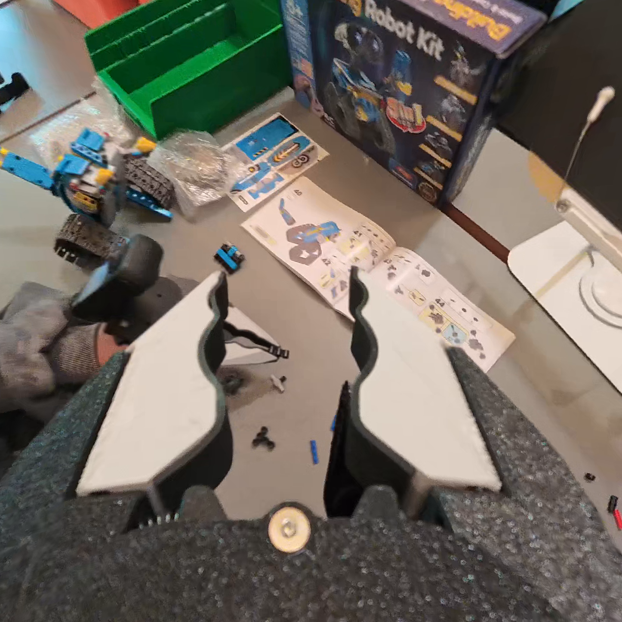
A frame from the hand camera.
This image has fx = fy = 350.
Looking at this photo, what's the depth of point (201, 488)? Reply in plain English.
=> I'd estimate 0.059m.
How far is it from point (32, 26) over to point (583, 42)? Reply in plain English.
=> The distance is about 0.990m.
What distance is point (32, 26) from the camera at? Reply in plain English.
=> Roughly 0.699m from the viewpoint.
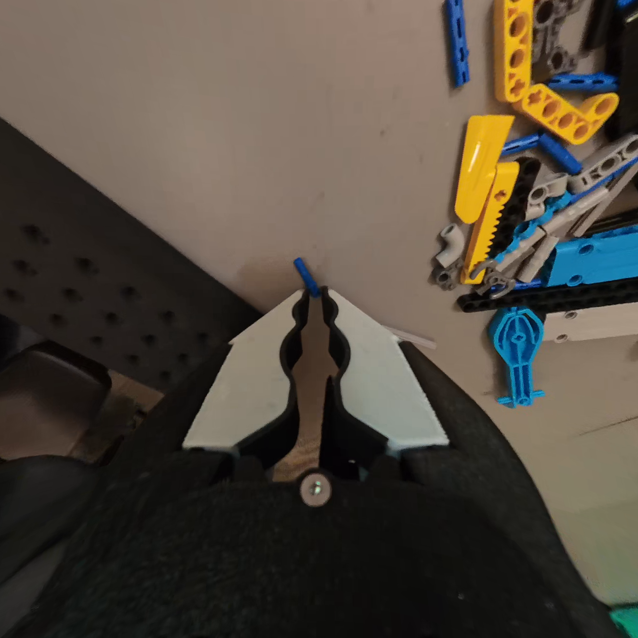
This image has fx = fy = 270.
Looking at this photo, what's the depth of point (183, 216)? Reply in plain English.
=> I'd estimate 0.133m.
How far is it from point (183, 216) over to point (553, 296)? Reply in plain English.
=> The distance is about 0.196m.
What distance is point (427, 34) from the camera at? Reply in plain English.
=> Roughly 0.092m from the viewpoint.
